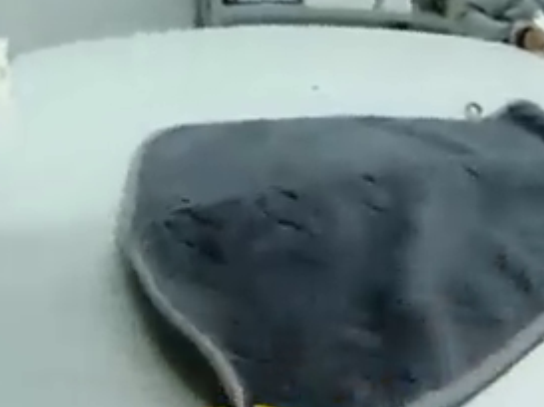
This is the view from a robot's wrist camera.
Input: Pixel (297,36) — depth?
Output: Estimated at 857 mm.
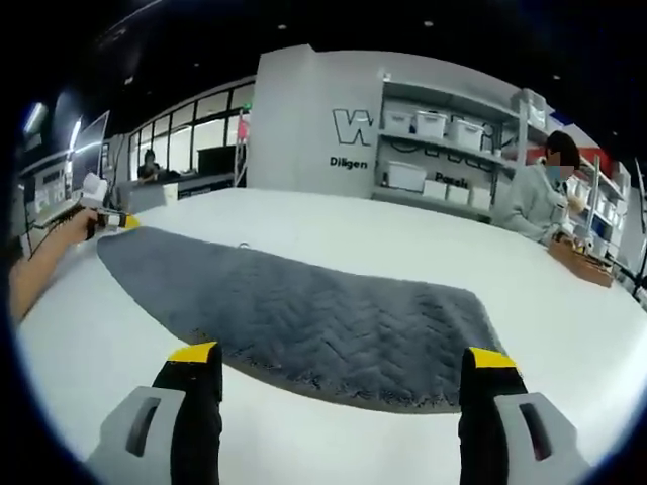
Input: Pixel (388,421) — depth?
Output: Estimated at 107 mm.
